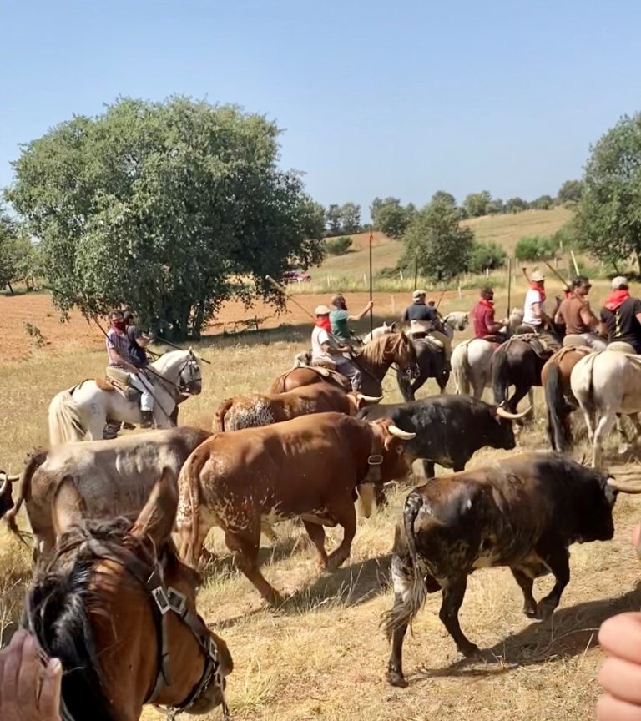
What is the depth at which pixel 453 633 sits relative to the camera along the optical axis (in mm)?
5348

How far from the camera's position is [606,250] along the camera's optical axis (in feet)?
138

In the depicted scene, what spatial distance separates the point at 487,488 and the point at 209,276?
2688cm

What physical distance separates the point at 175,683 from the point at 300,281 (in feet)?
163

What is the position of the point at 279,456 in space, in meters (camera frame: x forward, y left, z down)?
(6.89, 0.38, 0.89)

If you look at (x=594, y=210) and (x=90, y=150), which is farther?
(x=594, y=210)

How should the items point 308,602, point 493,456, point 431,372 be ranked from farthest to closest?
point 431,372, point 493,456, point 308,602

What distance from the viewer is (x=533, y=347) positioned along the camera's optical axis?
40.3ft

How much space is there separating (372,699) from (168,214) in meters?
26.2

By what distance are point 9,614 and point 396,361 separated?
7604 millimetres

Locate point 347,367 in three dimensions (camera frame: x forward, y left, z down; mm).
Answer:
(12203, -445, 116)

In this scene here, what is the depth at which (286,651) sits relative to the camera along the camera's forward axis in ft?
18.5

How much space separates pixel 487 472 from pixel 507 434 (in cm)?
360

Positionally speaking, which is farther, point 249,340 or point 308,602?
point 249,340

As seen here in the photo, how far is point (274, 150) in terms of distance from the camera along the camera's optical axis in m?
34.0

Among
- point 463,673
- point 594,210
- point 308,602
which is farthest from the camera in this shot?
point 594,210

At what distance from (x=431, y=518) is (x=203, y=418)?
5.78m

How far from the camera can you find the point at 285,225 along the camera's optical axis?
32438 mm

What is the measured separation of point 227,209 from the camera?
102 ft

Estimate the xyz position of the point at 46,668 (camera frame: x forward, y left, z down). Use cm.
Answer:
(160, 59, 66)

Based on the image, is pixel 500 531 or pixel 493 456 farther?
pixel 493 456

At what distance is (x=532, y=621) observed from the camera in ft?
19.1

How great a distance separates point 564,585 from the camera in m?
5.76
